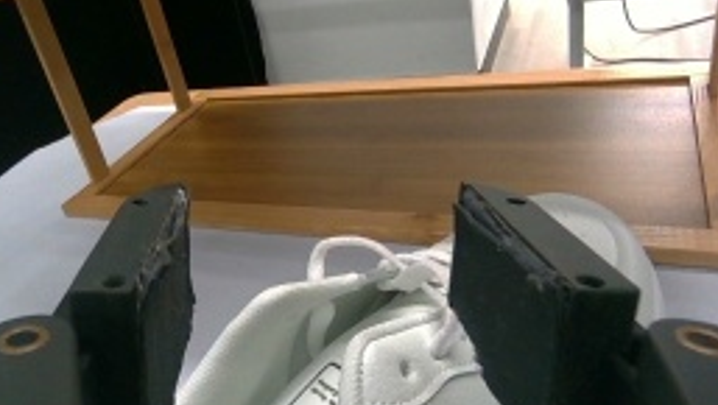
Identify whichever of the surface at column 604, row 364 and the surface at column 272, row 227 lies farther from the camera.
surface at column 272, row 227
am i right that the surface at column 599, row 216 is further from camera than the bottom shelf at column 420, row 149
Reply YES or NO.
NO
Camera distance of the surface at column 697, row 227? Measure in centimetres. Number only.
34
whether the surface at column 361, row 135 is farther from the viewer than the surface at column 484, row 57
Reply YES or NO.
NO
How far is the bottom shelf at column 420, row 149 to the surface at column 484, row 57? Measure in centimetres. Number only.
169
